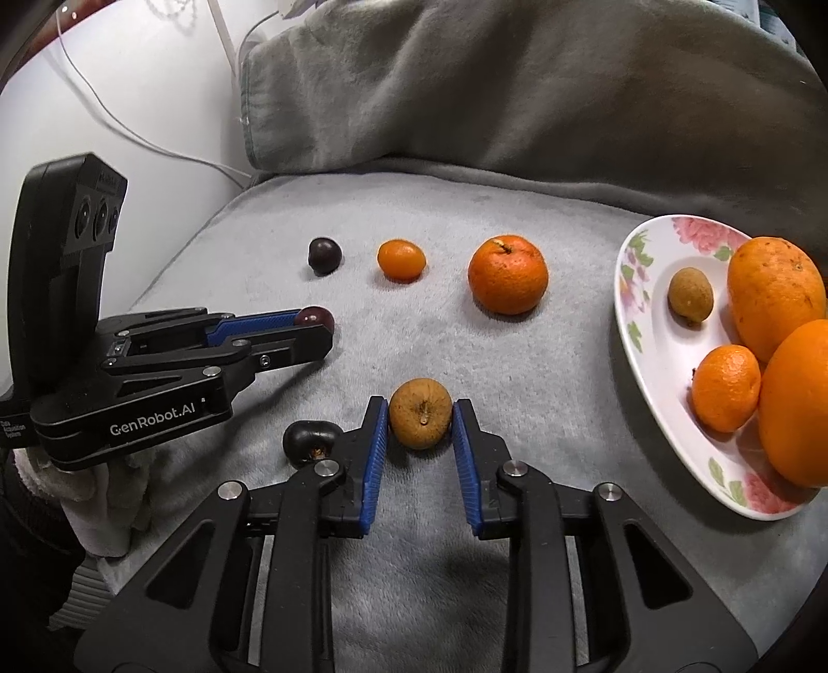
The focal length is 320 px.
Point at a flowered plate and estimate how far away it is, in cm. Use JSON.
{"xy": [671, 344], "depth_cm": 12.0}
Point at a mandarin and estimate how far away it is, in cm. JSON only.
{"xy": [507, 269], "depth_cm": 14.3}
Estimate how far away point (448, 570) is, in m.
0.090
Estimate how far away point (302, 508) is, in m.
0.063
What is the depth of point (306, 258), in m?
0.232
